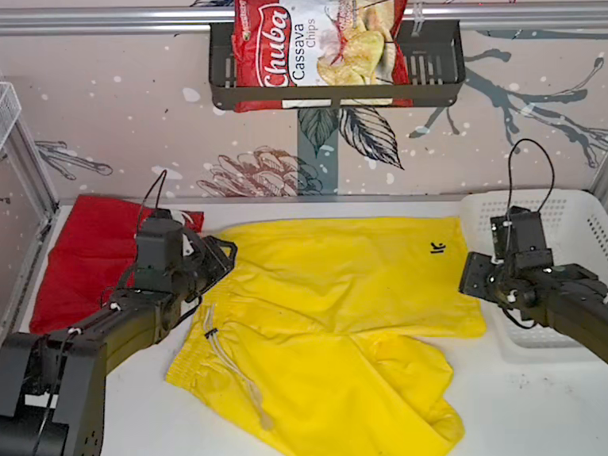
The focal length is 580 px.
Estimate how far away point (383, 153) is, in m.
1.225
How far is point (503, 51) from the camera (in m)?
1.052
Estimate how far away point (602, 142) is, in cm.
120.0
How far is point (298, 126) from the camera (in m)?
1.170
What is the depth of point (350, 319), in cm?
101.6
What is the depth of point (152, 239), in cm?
75.9
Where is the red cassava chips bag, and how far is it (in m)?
(282, 41), 0.907 m
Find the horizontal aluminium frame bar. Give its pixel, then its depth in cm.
(426, 18), 93.5 cm
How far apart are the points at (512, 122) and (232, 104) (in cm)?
58.6
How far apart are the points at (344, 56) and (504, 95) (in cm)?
38.7
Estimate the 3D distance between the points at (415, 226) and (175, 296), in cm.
59.9
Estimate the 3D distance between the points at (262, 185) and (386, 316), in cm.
42.4
